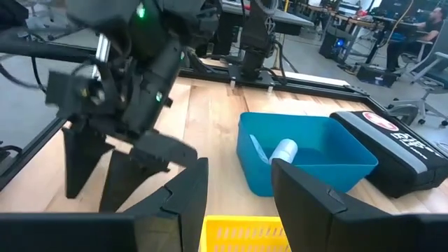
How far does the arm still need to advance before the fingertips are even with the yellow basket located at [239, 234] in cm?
7.4 centimeters
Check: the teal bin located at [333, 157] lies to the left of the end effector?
Nope
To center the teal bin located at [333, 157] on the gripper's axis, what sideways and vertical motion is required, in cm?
Right: 18.6 centimeters, down: 13.4 centimeters
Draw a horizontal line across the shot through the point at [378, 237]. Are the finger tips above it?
Yep
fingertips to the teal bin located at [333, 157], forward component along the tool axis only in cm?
26.2 centimeters
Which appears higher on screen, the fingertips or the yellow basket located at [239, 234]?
The fingertips
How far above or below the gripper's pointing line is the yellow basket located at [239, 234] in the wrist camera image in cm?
Down: 11.9 centimeters
